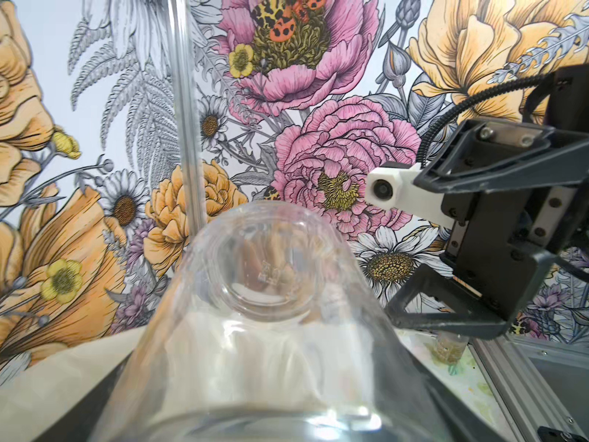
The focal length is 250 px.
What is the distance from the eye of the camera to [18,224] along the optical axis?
274 millimetres

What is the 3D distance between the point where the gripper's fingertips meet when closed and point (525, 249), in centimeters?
19.0

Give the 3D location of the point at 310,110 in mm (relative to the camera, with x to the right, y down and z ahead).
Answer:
(33, -225, 538)

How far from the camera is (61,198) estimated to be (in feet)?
1.054

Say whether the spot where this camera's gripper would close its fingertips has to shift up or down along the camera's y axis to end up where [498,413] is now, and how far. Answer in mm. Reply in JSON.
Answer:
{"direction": "down", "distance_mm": 280}

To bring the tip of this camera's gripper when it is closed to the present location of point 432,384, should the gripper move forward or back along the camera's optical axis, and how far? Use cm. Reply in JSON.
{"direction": "back", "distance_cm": 2.1}

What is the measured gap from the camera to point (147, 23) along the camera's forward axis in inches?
17.19

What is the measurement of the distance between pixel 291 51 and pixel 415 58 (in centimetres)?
23.6

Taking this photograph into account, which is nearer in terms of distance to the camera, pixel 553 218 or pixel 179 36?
pixel 553 218

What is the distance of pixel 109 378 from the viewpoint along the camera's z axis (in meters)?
0.074

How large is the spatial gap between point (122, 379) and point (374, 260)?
2.113 ft

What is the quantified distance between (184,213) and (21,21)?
435 millimetres

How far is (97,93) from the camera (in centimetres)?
35.5

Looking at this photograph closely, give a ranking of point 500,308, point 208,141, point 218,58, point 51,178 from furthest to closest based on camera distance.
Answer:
point 208,141 → point 218,58 → point 51,178 → point 500,308

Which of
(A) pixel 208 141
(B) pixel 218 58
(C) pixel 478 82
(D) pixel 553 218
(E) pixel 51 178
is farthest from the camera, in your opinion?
(A) pixel 208 141

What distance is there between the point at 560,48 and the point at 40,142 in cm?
81.1

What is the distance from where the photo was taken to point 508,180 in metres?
0.147

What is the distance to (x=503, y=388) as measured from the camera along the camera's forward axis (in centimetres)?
53.6

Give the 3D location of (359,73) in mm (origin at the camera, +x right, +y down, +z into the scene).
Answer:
(126, -275, 500)

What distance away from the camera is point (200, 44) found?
51.6 cm

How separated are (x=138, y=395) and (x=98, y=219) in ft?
1.353

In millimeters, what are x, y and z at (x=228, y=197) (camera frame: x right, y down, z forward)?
(-180, -59, 647)

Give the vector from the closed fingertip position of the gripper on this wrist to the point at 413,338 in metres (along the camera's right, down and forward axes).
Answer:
(0.291, 0.215, 0.536)

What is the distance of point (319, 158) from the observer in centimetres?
57.4

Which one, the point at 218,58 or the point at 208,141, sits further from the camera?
the point at 208,141

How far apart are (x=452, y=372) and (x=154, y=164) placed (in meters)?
0.754

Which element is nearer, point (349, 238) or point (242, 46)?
point (242, 46)
